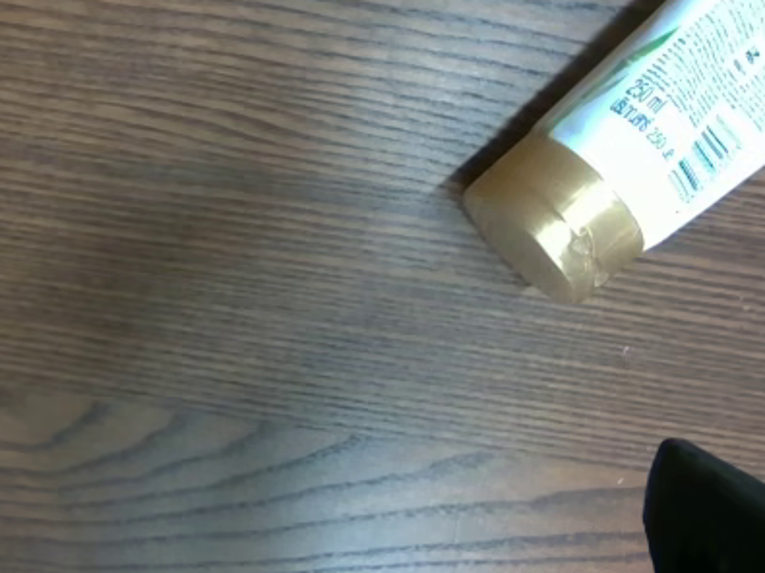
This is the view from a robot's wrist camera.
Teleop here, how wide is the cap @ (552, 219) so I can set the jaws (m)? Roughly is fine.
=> Maybe 0.04 meters.
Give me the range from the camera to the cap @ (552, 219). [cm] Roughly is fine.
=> 17 centimeters.
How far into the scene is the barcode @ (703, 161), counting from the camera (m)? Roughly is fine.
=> The barcode @ (703, 161) sits about 0.17 meters away.
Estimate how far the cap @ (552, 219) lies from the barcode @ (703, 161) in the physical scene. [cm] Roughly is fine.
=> The distance is about 4 centimeters.
